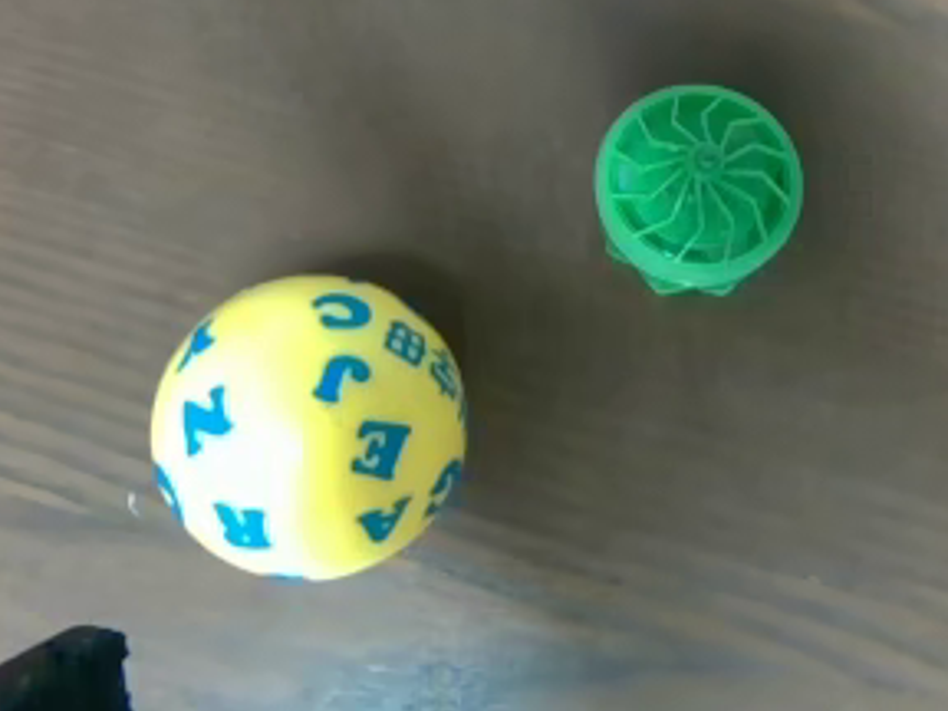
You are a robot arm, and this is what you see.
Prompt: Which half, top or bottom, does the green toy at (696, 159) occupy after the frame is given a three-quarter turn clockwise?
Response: top

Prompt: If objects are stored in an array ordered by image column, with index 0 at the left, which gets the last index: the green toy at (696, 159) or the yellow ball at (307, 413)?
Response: the green toy

